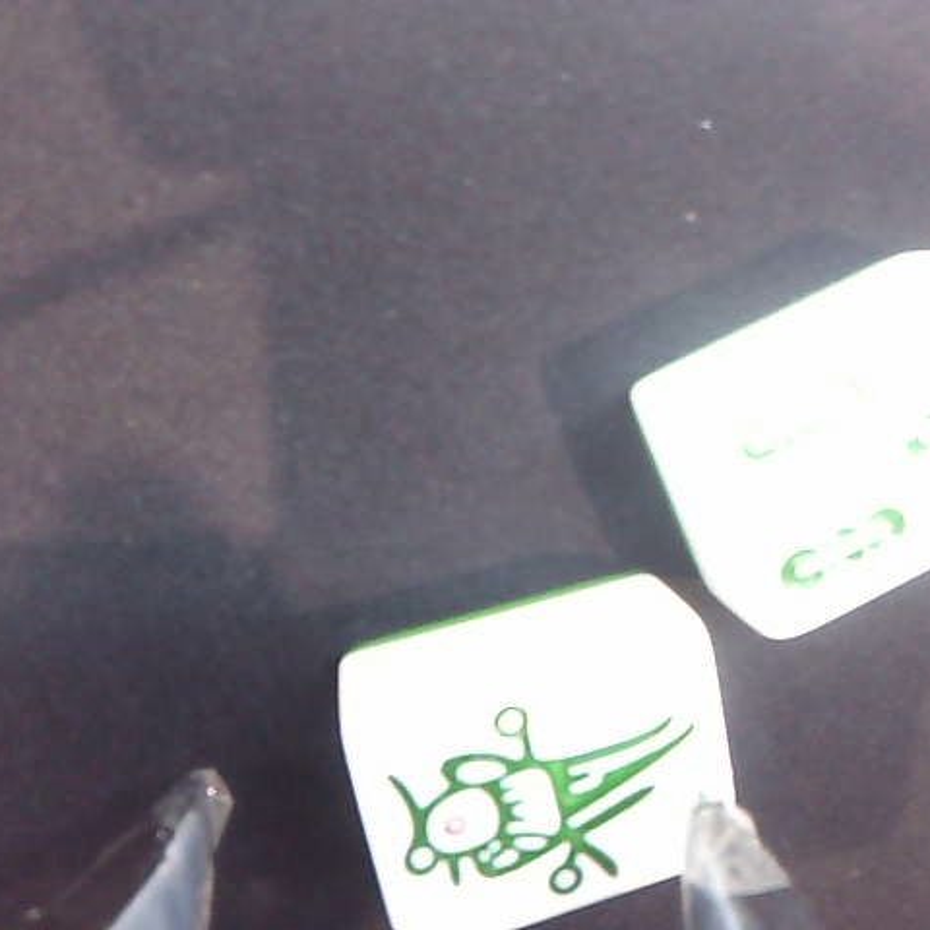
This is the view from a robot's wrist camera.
If the neighbour and the bird-marked tile at x=535, y=774 got mixed up and traded places, where would the bird-marked tile at x=535, y=774 sit relative to the neighbour afterward, left or right? right
Which side of the image, right or left, is farther from the neighbour? left
